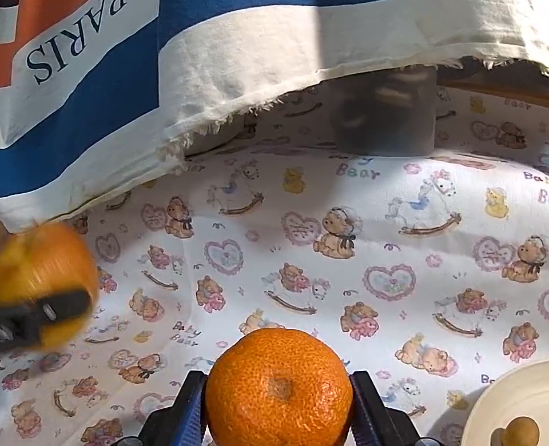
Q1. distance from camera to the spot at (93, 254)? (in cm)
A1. 33.4

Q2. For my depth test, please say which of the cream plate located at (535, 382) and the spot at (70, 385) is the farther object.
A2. spot at (70, 385)

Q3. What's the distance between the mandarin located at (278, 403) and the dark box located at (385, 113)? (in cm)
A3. 20.1

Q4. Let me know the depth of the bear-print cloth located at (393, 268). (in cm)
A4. 22.5

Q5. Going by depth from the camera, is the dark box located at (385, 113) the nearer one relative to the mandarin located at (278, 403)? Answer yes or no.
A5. no

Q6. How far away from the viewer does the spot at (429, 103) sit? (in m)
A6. 0.228

